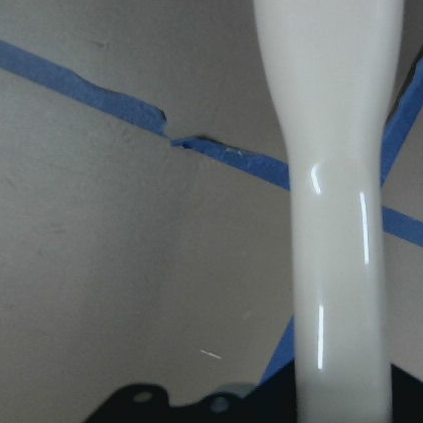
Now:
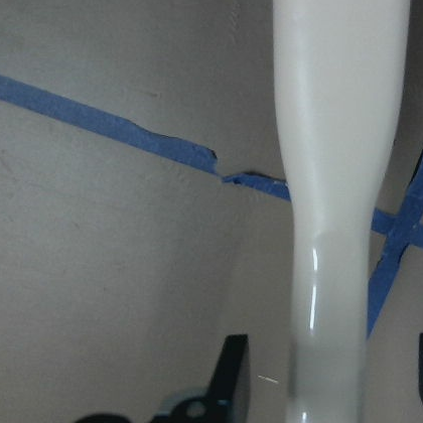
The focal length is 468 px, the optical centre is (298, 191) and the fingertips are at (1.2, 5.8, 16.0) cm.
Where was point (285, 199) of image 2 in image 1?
[237, 168]
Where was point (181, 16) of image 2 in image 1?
out of view
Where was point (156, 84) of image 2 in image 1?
[103, 32]
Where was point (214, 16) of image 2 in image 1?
out of view
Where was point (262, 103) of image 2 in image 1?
[218, 63]
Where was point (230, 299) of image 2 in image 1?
[174, 272]
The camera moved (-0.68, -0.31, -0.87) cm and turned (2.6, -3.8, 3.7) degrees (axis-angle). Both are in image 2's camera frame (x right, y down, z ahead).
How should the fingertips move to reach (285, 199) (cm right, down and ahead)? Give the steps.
Same point in image 1: (237, 168)
Lens distortion: small
Corrected for the turn = (237, 168) rotated by (-2.6, 3.8, -3.7) degrees = (268, 192)
Parallax in x = 268 - 285 = -17 px
Pixels from centre = 268 - 298 = -30 px
Depth = (focal length · move right - pixels from centre · move ahead) / parallax = (468 · (-0.68) - (-30) · (-0.87)) / (-17) = (-318.24 - 26.1) / (-17) = -344.34 / (-17) = 20.3 cm
Right of the camera = (x - centre x) · depth / focal length = (285 - 298) · 20.3 / 468 = -0.6 cm
Down from the camera = (y - centre y) · depth / focal length = (199 - 191) · 20.3 / 468 = 0.3 cm
Offset = (right, down, depth) - fingertips = (-0.6, 0.3, 20.3) - (1.2, 5.8, 16.0) = (-1.8, -5.5, 4.3) cm
Between the fingers? no
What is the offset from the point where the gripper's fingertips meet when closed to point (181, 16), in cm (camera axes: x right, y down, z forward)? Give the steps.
Same point in image 1: out of view, so can't triangulate
Estimated depth ≈ 18.1 cm
Right of the camera = (x - centre x) · depth / focal length = (181 - 298) · 18.1 / 468 = -4.5 cm
Down from the camera = (y - centre y) · depth / focal length = (16 - 191) · 18.1 / 468 = -6.8 cm
Offset = (right, down, depth) - fingertips = (-4.5, -6.8, 18.1) - (1.2, 5.8, 16.0) = (-5.7, -12.6, 2.1) cm
Between the fingers? no
